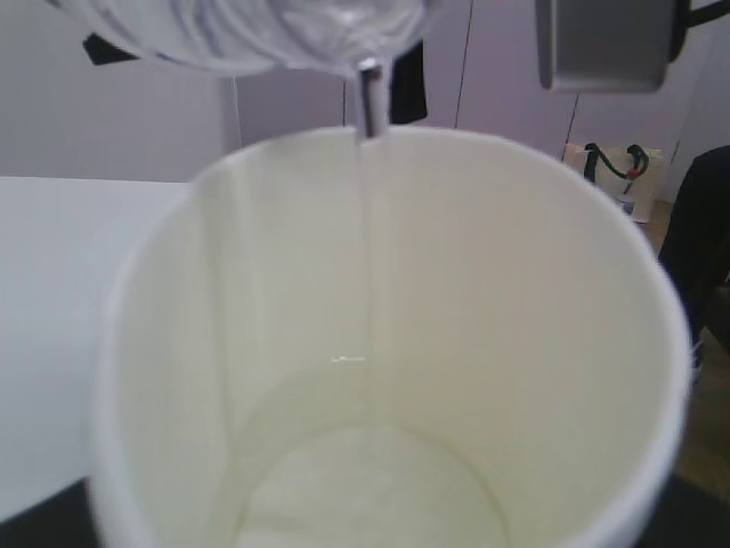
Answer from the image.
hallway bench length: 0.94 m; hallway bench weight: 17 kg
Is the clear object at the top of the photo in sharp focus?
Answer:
No, the clear object at the top looks blurry.
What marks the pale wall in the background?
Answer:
Thin dark vertical lines
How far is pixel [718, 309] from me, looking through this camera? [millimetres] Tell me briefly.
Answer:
Pixel [718, 309] lies at roughly 318 mm from the camera.
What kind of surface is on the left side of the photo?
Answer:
A plain white surface
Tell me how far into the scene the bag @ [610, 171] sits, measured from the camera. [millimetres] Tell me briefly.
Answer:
From where the picture was taken, the bag @ [610, 171] is about 2067 mm away.
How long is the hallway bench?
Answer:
The hallway bench is 0.94 m long.
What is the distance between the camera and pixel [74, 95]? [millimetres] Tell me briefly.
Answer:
The camera sees pixel [74, 95] at a depth of 926 mm.
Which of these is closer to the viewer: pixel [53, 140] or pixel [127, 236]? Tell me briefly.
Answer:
Pixel [53, 140] and pixel [127, 236] differ in depth, and the closer of them is pixel [127, 236].
